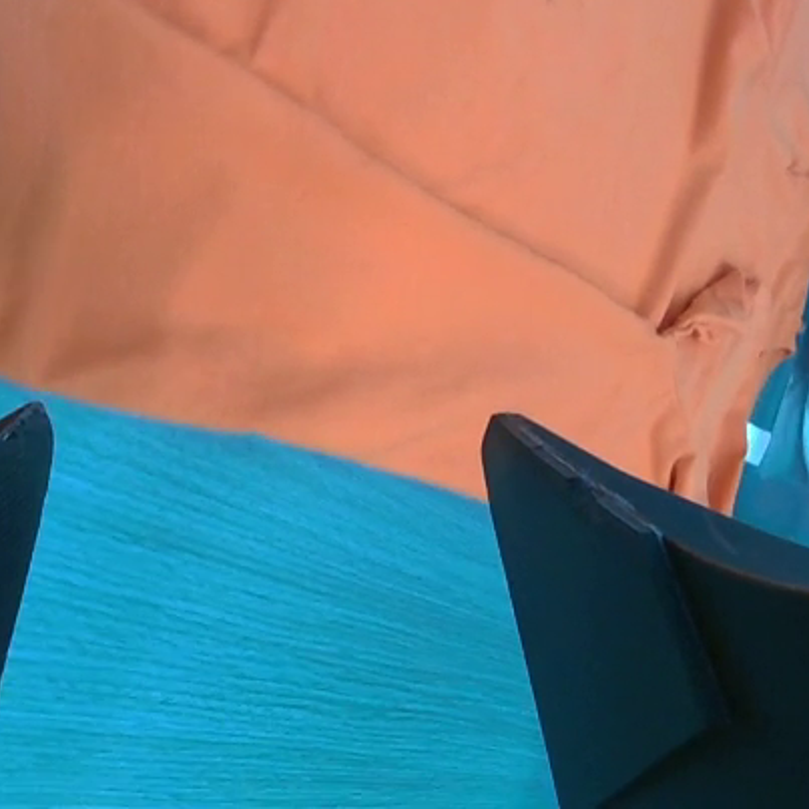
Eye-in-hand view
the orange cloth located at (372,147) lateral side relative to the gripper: right
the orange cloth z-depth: 0.27 metres
